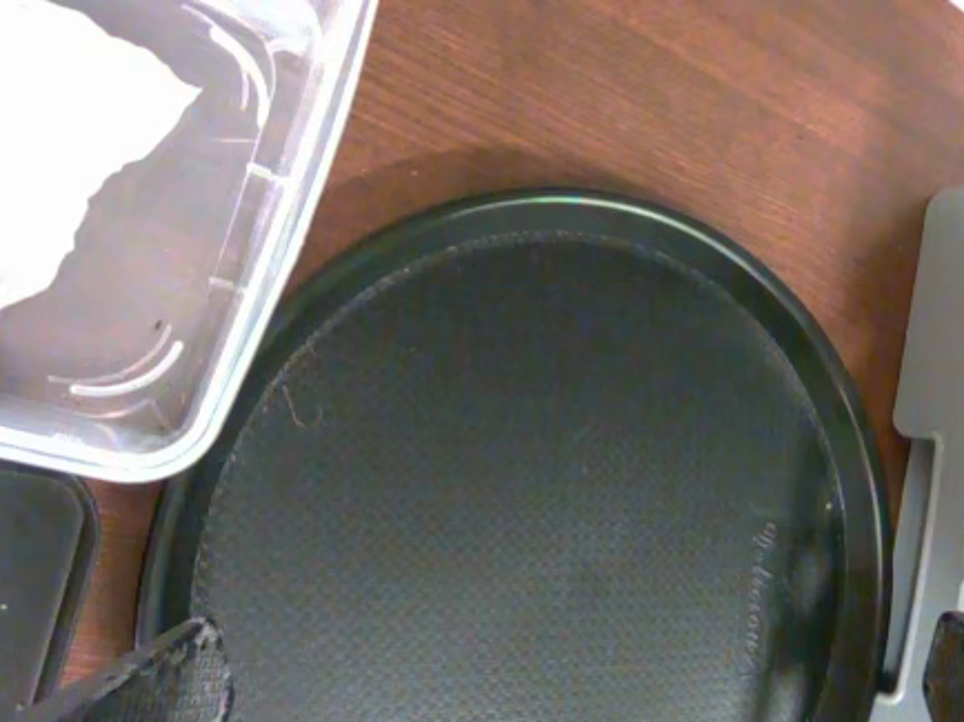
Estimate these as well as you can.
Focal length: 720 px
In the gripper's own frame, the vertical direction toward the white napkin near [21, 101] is up.
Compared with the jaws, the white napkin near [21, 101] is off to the left.
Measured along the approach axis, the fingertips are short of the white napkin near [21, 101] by 17.0 centimeters.
